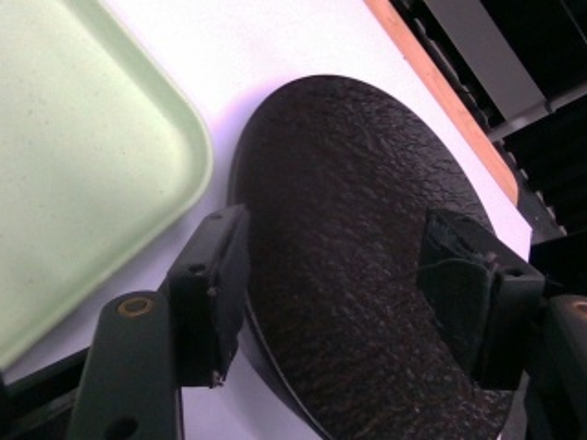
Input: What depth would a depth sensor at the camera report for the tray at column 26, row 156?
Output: approx. 136 mm
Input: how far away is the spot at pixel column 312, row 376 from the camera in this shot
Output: approx. 157 mm
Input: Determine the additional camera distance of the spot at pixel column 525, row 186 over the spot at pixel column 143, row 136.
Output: approx. 1902 mm
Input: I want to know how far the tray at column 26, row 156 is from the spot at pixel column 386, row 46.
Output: approx. 282 mm
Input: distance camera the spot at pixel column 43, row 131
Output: approx. 142 mm
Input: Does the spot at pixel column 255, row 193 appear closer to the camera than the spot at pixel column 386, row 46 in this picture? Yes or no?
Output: yes
